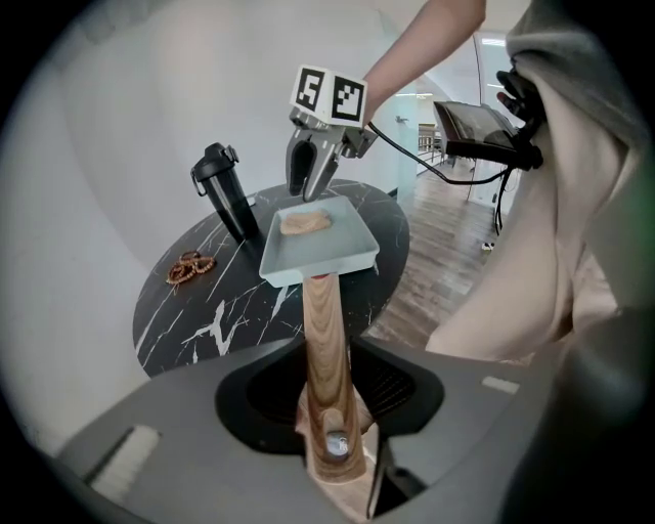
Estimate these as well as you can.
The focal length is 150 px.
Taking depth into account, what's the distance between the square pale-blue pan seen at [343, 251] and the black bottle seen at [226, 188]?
Approx. 0.264 meters.
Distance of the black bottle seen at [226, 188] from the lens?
Approx. 0.263 meters.
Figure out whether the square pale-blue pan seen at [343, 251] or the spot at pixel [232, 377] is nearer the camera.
The spot at pixel [232, 377].
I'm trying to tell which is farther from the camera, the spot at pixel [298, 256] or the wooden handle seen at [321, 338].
The spot at pixel [298, 256].
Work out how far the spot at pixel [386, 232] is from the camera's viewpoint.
Approx. 0.268 meters.
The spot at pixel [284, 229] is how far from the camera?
Approx. 0.298 meters.
